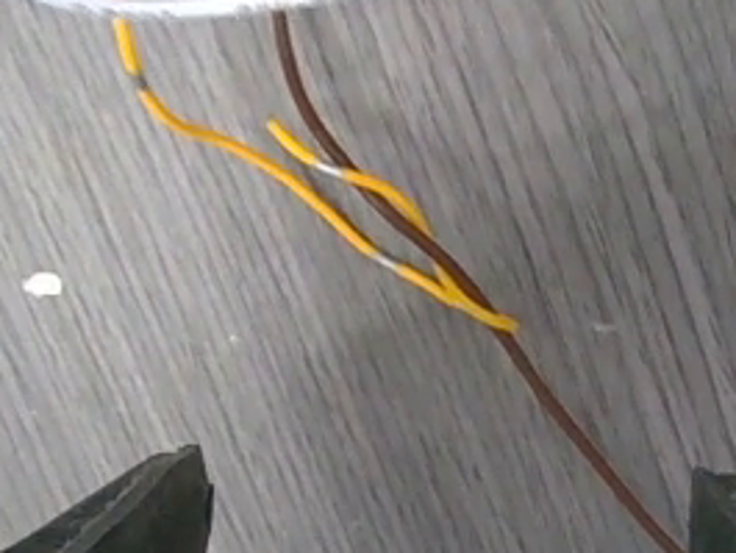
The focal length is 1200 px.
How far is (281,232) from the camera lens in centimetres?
17.7

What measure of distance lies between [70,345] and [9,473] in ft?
0.08

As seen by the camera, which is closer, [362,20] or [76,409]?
[362,20]

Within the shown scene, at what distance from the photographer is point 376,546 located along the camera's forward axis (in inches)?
7.28

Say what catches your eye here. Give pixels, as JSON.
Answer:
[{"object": "brown strand", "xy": [570, 426]}]

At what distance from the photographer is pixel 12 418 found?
194 mm

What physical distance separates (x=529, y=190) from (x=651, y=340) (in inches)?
1.09

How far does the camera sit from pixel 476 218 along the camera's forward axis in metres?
0.17

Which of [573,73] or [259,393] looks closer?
[573,73]

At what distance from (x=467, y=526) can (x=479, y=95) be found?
0.06m

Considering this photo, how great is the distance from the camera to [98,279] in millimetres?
185

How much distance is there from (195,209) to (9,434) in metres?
0.05

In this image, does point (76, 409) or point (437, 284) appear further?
point (76, 409)

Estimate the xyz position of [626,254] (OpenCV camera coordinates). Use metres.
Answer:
(0.036, -0.003, 0.167)

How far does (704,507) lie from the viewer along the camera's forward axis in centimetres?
13.6

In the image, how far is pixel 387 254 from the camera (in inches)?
6.82

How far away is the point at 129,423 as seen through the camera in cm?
18.9

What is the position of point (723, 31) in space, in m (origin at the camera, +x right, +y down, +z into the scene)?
(0.047, -0.032, 0.158)
